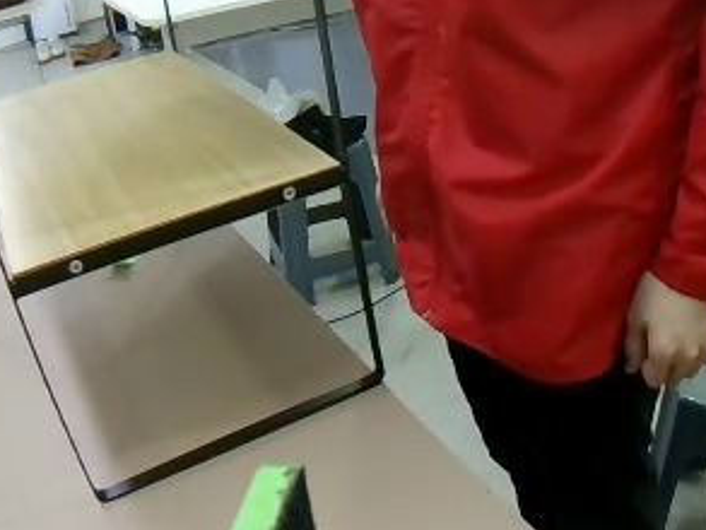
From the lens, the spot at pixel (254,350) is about 651 millimeters away.
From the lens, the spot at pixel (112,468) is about 550 millimeters away.
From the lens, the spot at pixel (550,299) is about 678 millimeters away.
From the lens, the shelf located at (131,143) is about 598 millimeters away.
